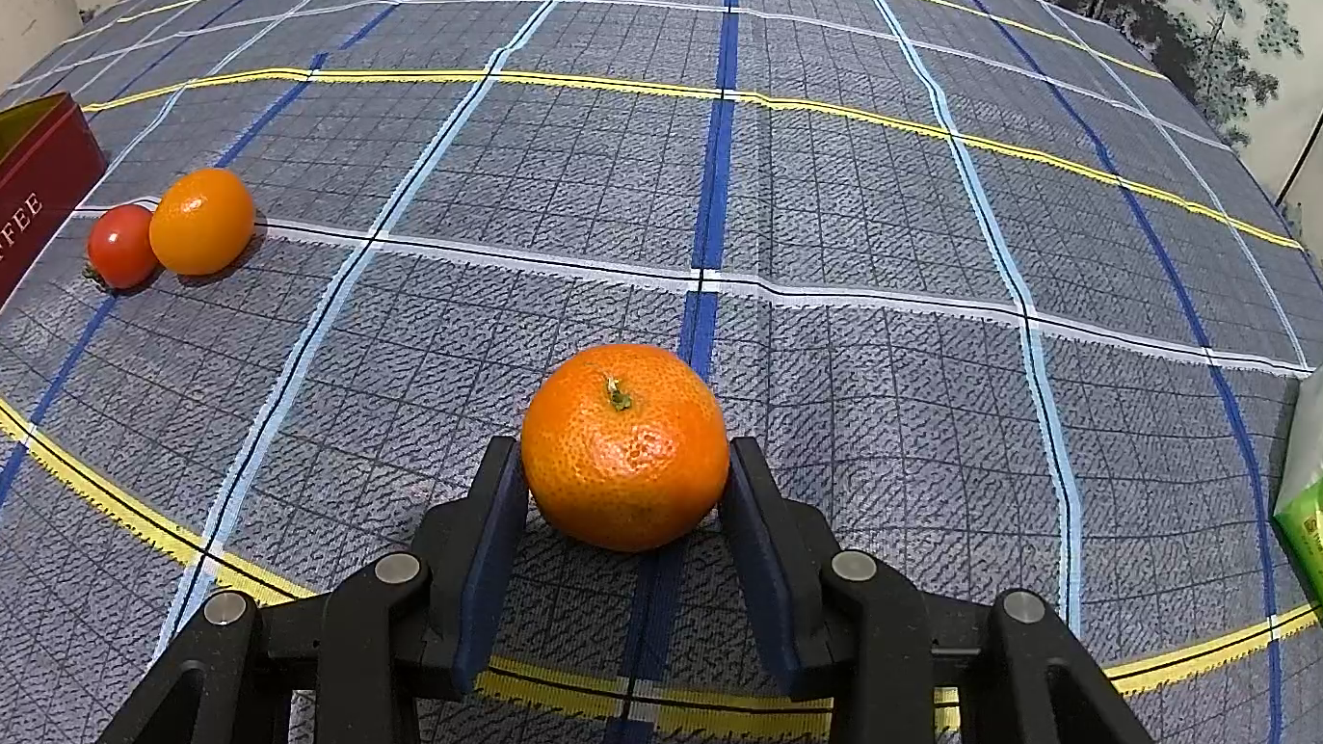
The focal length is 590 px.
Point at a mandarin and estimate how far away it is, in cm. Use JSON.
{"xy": [624, 448], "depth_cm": 9.6}
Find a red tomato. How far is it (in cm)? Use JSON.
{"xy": [121, 256], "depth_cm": 15.1}
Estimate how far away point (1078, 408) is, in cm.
13.0
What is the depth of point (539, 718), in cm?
9.0
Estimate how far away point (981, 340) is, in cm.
14.7
